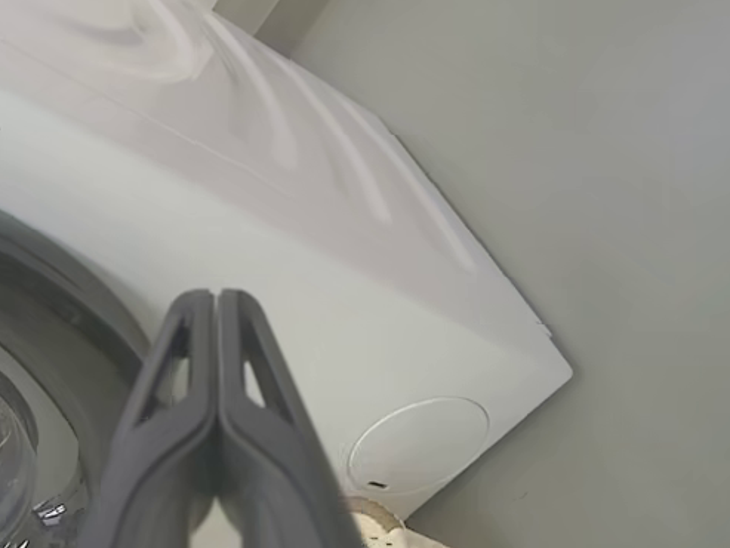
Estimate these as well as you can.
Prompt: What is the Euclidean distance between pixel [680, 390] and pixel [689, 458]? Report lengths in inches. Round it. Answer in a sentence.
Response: The distance separating pixel [680, 390] and pixel [689, 458] is roughly 2in.

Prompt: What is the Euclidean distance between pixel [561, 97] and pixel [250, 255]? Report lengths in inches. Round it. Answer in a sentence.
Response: The distance separating pixel [561, 97] and pixel [250, 255] is roughly 17in.

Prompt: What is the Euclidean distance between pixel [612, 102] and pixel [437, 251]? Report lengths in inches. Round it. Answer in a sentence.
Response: The distance separating pixel [612, 102] and pixel [437, 251] is roughly 9in.

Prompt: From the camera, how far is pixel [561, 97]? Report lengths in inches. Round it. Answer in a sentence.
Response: Pixel [561, 97] has a depth from the camera of 30in.

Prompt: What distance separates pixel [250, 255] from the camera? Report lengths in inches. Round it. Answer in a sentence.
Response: The camera sees pixel [250, 255] at a depth of 17in.

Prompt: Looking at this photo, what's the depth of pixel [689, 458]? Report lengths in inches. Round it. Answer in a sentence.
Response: The camera's distance to pixel [689, 458] comes out to 21in.

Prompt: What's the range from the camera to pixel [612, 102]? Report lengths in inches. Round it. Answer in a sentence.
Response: Measured from the camera, pixel [612, 102] is 28in away.

